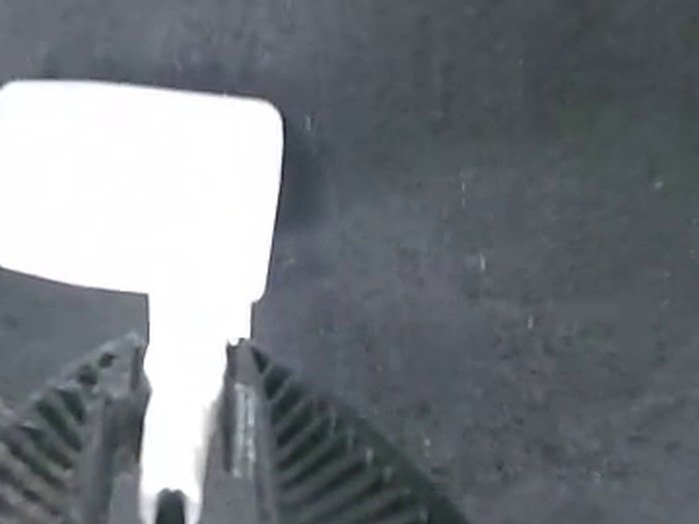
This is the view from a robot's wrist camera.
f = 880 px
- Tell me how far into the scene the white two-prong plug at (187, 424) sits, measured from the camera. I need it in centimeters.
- The camera is 11.6 cm from the white two-prong plug at (187, 424).
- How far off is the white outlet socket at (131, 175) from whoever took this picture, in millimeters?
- Roughly 134 mm.
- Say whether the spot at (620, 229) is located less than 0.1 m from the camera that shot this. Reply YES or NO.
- NO
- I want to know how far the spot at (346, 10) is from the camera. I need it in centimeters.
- It's about 14.3 cm away.
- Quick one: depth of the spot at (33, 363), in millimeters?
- Close to 178 mm.
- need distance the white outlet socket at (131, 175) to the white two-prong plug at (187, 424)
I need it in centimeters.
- I get 4.1 cm.
